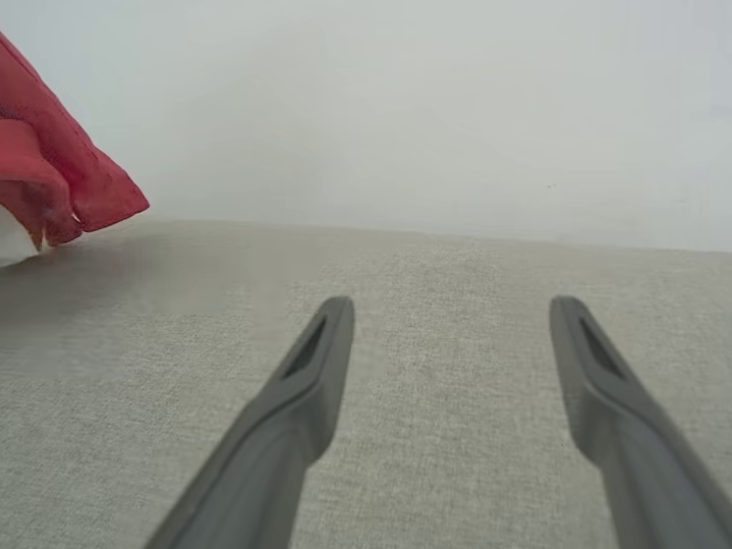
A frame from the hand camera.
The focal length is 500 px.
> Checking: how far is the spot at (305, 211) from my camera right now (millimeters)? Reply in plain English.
The distance between the lens and the spot at (305, 211) is 659 millimeters.
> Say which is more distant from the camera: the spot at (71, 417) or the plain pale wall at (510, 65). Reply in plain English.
Of the spot at (71, 417) and the plain pale wall at (510, 65), the more remote from the camera is the plain pale wall at (510, 65).
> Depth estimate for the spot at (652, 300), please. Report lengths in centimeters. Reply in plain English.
The z-distance from the camera to the spot at (652, 300) is 29.0 centimeters.
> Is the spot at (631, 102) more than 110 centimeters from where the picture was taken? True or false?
False
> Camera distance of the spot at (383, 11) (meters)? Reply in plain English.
Looking through the camera, the spot at (383, 11) is about 0.516 meters away.
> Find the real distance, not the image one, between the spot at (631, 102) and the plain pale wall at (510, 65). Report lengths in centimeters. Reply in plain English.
The actual distance between the spot at (631, 102) and the plain pale wall at (510, 65) is close to 13.2 centimeters.
